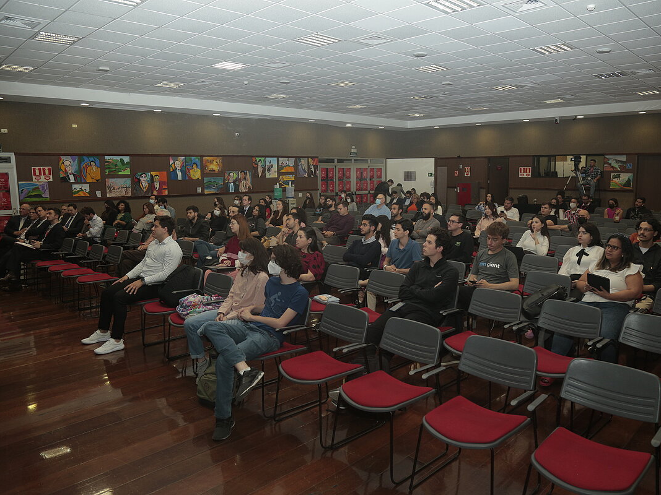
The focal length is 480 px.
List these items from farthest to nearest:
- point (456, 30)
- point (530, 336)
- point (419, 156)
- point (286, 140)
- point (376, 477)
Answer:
point (419, 156), point (286, 140), point (456, 30), point (530, 336), point (376, 477)

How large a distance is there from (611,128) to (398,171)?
8.22 meters

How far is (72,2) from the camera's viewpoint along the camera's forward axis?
18.2 ft

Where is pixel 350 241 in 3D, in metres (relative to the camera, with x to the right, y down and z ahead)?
(0.36, -0.12, 8.49)

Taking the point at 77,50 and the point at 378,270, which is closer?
the point at 378,270

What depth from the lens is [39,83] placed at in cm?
1056

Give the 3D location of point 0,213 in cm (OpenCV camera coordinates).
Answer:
(-785, -81, 1150)

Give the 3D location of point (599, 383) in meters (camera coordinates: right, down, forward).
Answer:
(1.66, 0.84, 2.89)

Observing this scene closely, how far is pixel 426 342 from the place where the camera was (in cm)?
355

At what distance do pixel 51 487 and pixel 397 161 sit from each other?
1897cm

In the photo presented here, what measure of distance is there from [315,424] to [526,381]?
1.72 metres

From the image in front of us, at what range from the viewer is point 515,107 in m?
15.0

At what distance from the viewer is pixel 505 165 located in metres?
18.3

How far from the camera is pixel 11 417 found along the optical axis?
4.15m

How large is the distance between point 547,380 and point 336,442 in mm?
2117

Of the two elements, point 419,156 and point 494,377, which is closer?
point 494,377

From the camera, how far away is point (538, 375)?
11.1 feet

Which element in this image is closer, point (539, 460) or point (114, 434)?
point (539, 460)

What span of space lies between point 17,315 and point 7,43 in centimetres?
405

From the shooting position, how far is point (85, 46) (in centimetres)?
741

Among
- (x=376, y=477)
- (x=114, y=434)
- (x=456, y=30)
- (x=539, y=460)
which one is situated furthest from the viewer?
(x=456, y=30)

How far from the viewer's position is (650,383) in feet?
8.84

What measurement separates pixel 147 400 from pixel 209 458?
48.7 inches
